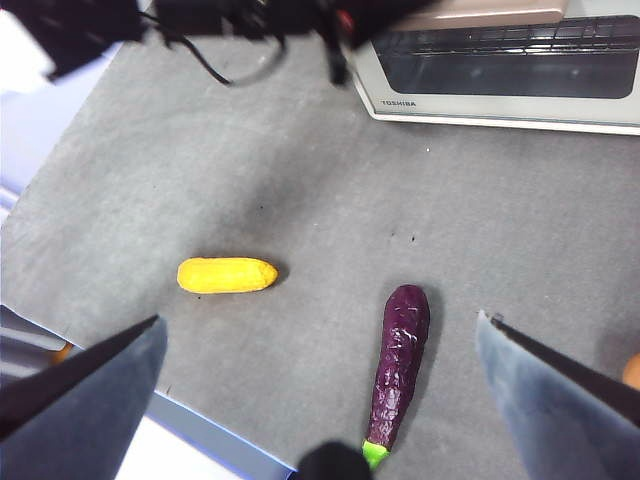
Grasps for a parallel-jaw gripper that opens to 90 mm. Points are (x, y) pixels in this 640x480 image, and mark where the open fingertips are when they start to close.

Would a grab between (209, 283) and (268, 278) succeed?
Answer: No

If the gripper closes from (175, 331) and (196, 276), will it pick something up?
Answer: No

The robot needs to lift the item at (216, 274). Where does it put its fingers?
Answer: [[222, 312], [236, 250]]

